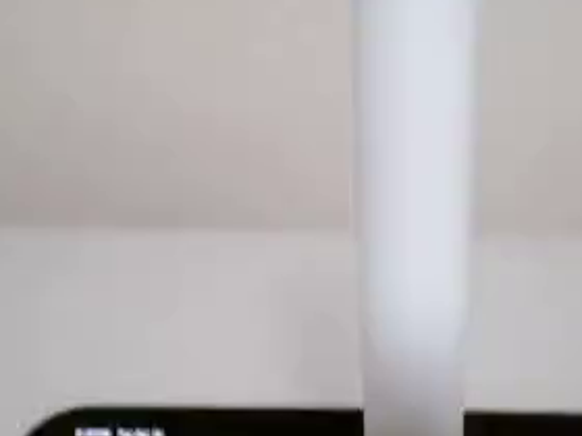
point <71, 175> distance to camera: 0.333 meters
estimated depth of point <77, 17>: 0.309 meters
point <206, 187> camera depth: 0.324 meters
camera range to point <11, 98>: 0.326 meters
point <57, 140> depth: 0.328 meters
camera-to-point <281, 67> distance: 0.301 meters
